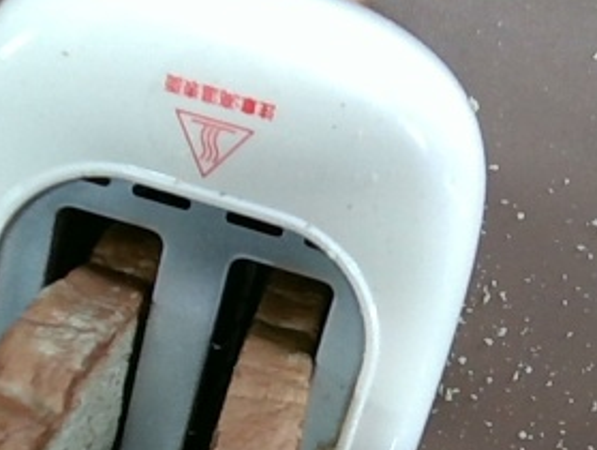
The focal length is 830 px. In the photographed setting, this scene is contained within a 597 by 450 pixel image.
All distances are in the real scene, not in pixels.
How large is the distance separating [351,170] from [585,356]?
0.702 feet

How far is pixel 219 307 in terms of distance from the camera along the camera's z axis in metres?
0.202

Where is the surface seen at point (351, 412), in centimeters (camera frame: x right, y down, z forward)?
(1.3, 4.5, 19.5)

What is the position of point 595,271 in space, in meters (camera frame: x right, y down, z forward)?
(0.127, 0.019, 0.345)

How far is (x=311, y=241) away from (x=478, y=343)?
0.186 meters

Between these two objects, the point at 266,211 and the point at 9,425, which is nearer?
the point at 9,425

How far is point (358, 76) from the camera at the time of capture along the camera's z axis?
184 mm

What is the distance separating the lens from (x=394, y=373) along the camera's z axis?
0.641ft

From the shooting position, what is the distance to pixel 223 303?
203mm

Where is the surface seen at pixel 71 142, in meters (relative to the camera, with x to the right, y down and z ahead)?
(-0.049, -0.017, 0.189)

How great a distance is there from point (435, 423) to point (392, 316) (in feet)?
0.625

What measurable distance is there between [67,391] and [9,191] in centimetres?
5.4

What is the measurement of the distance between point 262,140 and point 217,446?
67 mm

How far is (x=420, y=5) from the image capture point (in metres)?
0.333

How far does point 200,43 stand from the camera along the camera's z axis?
183mm

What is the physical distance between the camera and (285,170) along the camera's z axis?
0.611 ft

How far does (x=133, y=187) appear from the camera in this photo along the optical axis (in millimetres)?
197

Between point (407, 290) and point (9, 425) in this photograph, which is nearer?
point (9, 425)

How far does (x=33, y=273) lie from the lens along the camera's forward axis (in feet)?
0.663

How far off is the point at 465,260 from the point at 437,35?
163mm
